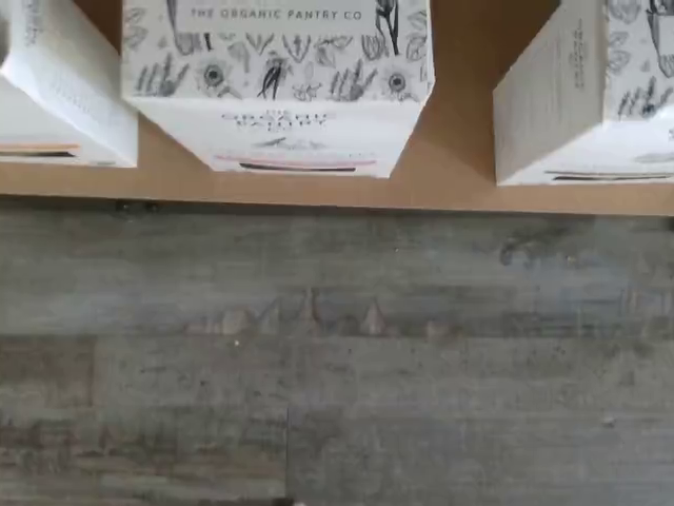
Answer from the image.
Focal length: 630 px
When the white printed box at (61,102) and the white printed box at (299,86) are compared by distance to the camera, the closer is the white printed box at (299,86).
